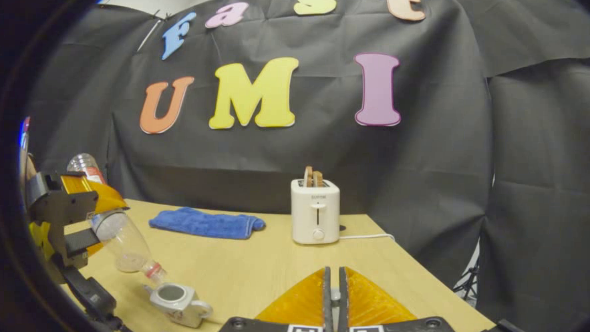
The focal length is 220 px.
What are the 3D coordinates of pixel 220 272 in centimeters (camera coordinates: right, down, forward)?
(-15.8, 22.9, 37.1)

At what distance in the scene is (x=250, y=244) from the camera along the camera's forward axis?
0.524 metres

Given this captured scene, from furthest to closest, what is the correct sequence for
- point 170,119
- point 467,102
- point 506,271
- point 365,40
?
point 170,119
point 365,40
point 467,102
point 506,271

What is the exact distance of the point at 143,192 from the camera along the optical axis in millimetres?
849

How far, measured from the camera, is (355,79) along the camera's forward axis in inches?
26.37

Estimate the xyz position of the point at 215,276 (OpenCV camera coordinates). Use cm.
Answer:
(-16.2, 23.0, 35.1)

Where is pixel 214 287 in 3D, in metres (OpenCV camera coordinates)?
(-0.153, 0.232, 0.313)

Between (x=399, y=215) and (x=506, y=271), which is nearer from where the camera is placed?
(x=506, y=271)

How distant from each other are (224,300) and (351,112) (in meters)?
0.673

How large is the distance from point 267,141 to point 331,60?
394 mm

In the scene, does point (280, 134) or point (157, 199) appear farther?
point (157, 199)

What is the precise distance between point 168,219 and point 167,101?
582 mm

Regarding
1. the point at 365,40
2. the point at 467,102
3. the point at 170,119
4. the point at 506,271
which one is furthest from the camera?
the point at 170,119

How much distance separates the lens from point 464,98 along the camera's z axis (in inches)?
21.21

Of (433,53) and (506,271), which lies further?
(433,53)

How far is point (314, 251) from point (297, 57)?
0.721 meters

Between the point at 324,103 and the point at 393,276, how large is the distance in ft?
2.000

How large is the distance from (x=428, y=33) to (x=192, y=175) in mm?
1078

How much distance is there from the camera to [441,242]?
2.037ft

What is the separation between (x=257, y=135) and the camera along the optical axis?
0.763 meters

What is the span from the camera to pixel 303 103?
0.727 m

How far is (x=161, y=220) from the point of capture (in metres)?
0.585

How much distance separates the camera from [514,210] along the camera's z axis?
1.241ft
